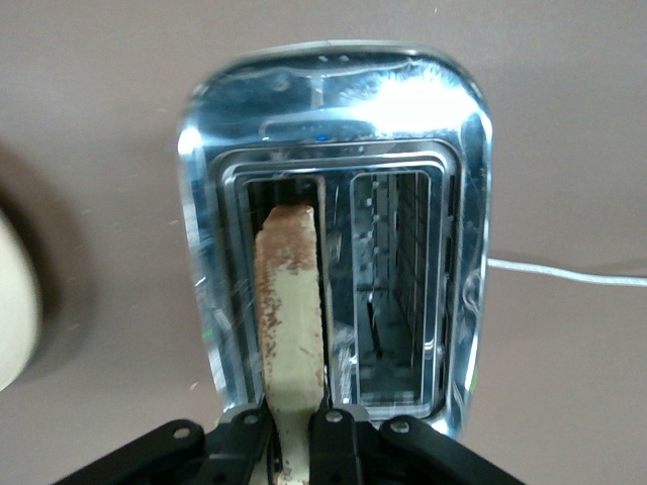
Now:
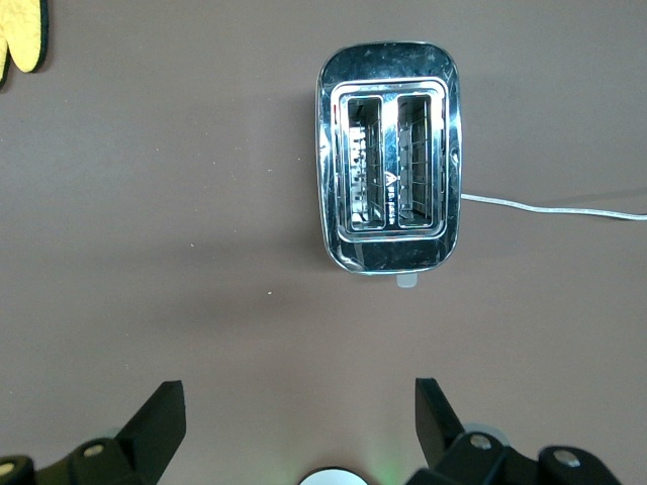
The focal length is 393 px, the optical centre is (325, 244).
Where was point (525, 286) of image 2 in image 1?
[557, 377]
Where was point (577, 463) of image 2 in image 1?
on the gripper
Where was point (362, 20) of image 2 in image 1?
out of view
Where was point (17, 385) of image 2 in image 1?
out of view
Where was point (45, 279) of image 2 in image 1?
out of view
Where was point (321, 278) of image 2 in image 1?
hidden
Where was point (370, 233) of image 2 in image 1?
hidden
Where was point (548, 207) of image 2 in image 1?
[604, 274]
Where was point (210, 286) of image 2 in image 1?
[110, 378]
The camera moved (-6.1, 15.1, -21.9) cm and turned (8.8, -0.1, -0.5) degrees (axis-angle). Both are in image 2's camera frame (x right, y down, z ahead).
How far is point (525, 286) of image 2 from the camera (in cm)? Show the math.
Match in image 1: (557, 377)
Lens distortion: small
Without the rotation = (557, 377) rotated by (-8.8, 0.1, 0.5) degrees = (572, 451)
Disparity in y = 451 - 286 = 165 px
Pixels from centre = 451 - 244 = 207 px
Depth = (focal length * move down - pixels from centre * move ahead) / disparity = (393 * 15.1 - 207 * (-21.9)) / 165 = (5934.3 - (-4533.3)) / 165 = 10467.6 / 165 = 63.4 cm
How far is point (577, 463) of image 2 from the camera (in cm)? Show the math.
Match in image 1: it moves with the camera, so can't triangulate
Estimated depth: about 9.3 cm
